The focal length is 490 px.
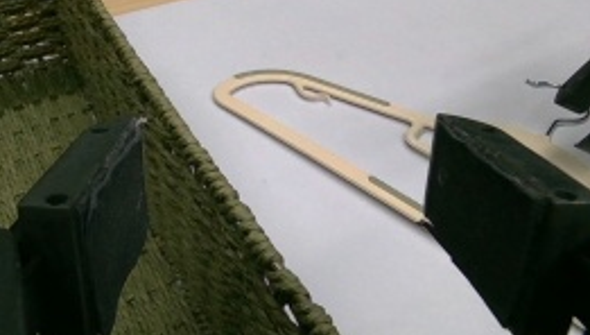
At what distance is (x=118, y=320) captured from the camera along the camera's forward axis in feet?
0.785

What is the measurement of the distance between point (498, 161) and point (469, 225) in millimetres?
14

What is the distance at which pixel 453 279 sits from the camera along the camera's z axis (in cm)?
28.6

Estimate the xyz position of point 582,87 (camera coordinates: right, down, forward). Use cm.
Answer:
(19.0, -5.4, 33.8)

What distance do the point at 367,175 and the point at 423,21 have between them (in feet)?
0.705

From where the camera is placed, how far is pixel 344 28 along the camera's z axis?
1.465 feet

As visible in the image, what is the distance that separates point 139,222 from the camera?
0.321ft

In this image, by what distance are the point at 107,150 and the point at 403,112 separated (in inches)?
12.38

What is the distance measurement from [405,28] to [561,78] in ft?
0.452

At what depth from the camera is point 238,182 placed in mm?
315

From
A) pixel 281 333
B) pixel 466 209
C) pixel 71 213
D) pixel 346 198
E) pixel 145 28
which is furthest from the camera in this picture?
pixel 145 28

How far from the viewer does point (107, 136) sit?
3.59 inches

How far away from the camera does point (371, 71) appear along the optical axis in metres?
0.408

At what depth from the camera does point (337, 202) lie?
0.313 metres

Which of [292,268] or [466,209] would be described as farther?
[292,268]

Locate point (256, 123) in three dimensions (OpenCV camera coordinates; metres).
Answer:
(-0.028, -0.032, 0.349)

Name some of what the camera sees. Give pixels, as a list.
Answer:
- hanger (344, 166)
